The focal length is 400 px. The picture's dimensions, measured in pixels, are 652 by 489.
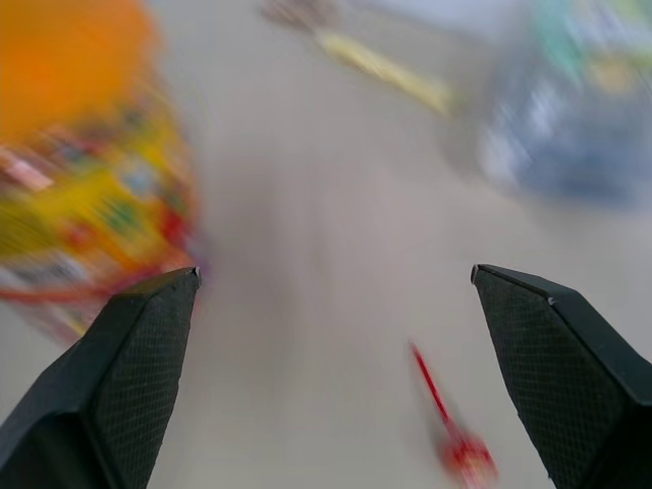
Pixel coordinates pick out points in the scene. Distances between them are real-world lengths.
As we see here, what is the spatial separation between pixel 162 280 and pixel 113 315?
0.067 feet

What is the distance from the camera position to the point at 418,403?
0.204 metres

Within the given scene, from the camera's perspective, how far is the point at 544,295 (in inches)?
2.93

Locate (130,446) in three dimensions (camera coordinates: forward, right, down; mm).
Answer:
(64, -31, 33)

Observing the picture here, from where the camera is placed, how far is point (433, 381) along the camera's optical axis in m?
0.209

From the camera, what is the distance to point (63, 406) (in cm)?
5.4

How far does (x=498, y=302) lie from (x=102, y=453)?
0.082 m

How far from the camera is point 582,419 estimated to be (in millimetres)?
63

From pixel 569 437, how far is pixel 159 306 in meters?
0.076

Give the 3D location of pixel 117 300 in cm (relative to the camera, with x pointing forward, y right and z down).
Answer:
(7.5, -3.8, 1.0)

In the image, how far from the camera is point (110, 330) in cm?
6.6

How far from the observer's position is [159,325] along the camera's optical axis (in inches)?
3.00

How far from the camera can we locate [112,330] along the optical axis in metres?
0.066

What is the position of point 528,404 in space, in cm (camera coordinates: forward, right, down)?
(7.7, 4.0, 3.1)

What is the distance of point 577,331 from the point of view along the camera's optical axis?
0.066m

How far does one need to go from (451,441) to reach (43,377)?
7.27 inches
